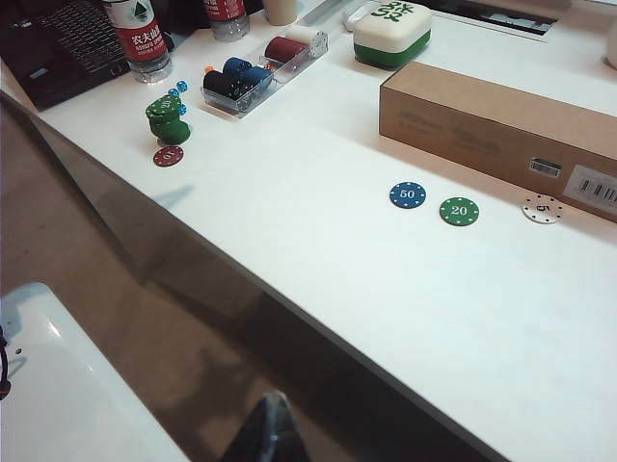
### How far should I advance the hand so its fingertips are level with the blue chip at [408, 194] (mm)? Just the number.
365

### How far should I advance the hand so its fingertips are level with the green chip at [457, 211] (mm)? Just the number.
336

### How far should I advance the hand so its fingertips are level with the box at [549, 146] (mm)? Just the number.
338

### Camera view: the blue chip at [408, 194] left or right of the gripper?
right

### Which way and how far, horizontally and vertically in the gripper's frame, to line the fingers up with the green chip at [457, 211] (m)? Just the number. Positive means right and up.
0.150, -0.138

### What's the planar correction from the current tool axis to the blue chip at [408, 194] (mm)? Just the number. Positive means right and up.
104, -135

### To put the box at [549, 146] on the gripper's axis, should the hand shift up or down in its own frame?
down

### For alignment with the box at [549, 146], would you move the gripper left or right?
right

